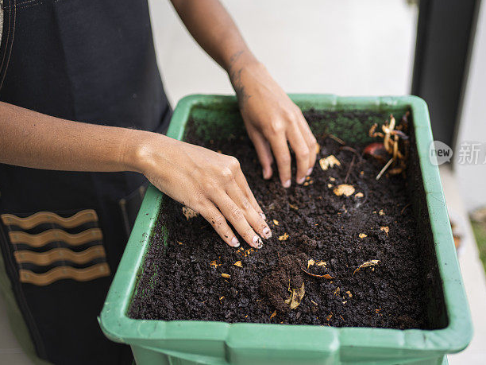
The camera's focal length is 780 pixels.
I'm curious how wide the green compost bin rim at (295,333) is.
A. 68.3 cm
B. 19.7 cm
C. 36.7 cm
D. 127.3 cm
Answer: C. 36.7 cm
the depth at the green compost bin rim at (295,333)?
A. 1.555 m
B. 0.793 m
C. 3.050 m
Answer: B. 0.793 m
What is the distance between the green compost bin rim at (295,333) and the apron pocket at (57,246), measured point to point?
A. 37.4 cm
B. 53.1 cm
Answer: B. 53.1 cm
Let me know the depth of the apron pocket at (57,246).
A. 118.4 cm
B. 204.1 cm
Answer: A. 118.4 cm
